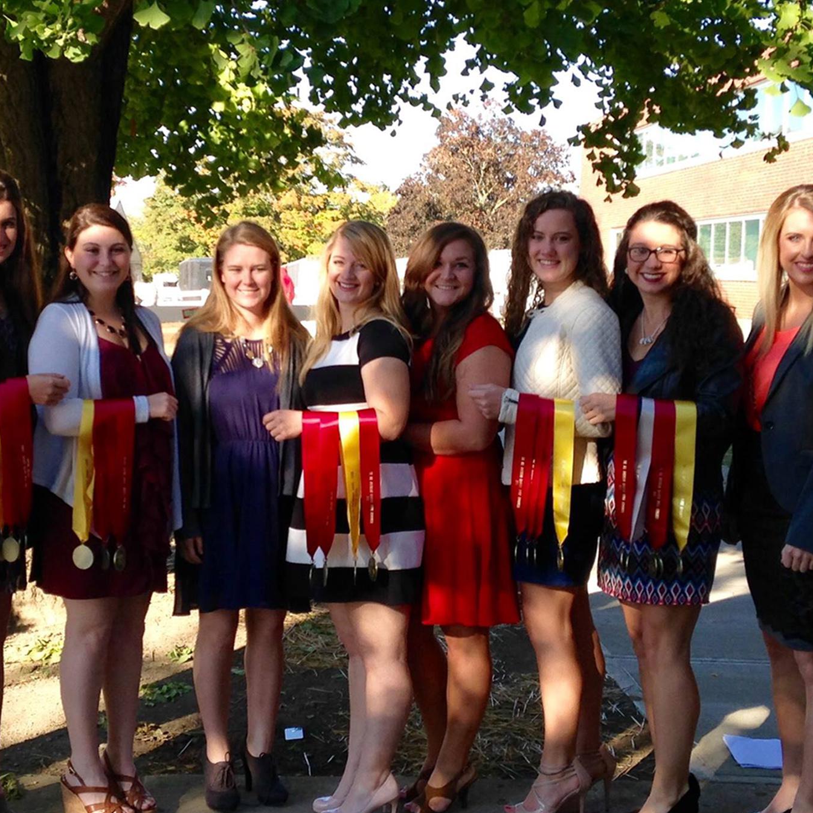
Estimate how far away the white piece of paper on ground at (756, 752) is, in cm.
474.6
